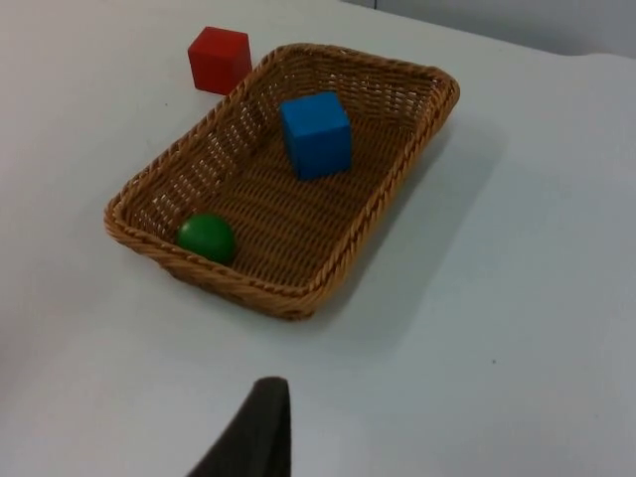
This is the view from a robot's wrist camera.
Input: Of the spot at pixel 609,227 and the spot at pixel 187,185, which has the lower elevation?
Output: The spot at pixel 609,227
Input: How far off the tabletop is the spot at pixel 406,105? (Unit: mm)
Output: 34 millimeters
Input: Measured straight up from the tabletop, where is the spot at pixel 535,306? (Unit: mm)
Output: 0 millimeters
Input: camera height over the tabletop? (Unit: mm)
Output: 387 millimeters
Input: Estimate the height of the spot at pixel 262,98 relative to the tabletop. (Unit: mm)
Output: 42 millimeters
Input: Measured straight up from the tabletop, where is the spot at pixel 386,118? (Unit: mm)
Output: 18 millimeters
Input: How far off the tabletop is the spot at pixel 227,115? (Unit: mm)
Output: 54 millimeters
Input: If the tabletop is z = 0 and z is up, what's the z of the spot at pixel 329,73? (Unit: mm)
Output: 43 millimeters
